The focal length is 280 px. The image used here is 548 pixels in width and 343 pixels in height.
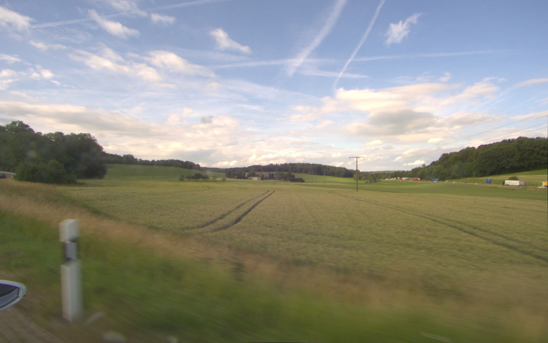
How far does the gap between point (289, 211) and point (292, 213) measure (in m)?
1.35

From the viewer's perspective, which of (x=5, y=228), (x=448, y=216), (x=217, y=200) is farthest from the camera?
(x=217, y=200)

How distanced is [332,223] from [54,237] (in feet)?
67.5

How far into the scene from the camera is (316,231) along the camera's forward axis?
21.4 meters

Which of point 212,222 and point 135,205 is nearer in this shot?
point 212,222

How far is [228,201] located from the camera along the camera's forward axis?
1657 inches

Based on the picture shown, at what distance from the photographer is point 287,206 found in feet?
122

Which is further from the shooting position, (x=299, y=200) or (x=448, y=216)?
(x=299, y=200)

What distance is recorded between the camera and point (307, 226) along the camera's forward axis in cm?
2323

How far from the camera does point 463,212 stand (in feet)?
119

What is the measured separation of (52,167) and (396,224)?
89.1m

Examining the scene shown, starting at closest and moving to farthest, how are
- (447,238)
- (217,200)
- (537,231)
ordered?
1. (447,238)
2. (537,231)
3. (217,200)

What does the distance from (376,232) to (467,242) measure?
5.88 meters

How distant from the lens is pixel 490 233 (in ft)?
72.9

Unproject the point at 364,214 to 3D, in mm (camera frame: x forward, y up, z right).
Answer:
(30934, -4047, 9977)

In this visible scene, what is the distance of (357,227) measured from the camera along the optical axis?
23.5 meters

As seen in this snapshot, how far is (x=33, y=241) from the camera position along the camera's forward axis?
7.15m

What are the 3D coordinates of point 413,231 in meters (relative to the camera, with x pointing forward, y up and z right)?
(22.51, -4.23, 11.16)

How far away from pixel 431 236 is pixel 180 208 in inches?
970

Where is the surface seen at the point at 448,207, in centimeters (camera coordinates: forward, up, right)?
(4214, -449, 2618)

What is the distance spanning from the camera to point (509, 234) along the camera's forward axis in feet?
73.1

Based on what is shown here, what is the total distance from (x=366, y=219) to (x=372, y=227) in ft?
14.5

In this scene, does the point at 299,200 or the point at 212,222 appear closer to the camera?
the point at 212,222
